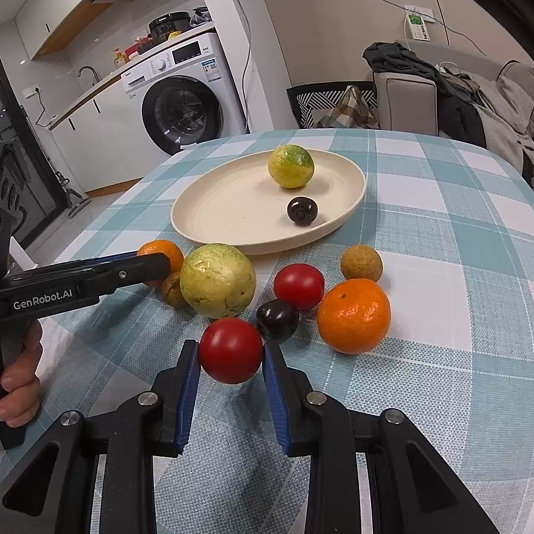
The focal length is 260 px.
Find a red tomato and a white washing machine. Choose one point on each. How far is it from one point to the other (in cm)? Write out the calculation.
Red tomato: pixel (230, 347), depth ~ 10.6 cm
White washing machine: pixel (162, 95), depth ~ 108.3 cm
Difference across the image ~ 109.4 cm
Depth difference = 108.3 - 10.6 = 97.7 cm
Distance = sqrt(difference across the image**2 + depth difference**2) = sqrt(109.4**2 + 97.7**2) = 146.7 cm
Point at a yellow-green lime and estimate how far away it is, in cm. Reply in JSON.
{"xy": [290, 164], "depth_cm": 23.2}
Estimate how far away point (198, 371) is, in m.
0.109
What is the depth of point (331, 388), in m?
0.123
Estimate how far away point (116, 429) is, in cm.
6.0
